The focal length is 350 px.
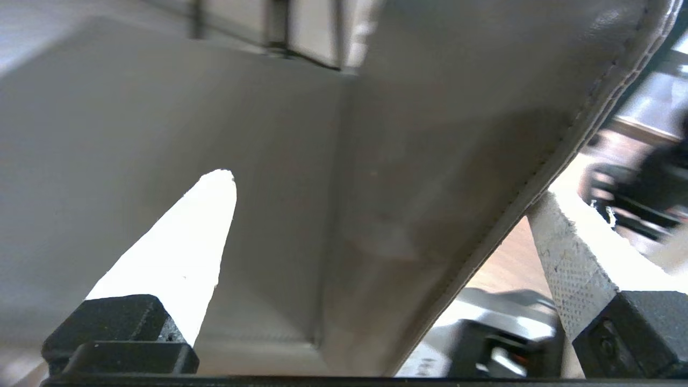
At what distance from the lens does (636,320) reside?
2.93 inches

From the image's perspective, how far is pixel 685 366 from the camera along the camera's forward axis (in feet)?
0.22

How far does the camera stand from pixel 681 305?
76mm

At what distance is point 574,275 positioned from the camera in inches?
3.69

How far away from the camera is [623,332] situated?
77mm

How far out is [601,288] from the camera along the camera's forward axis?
0.08 metres

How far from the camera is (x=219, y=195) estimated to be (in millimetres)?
116

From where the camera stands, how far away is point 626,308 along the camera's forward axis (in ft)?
0.25

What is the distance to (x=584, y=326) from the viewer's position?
88 mm
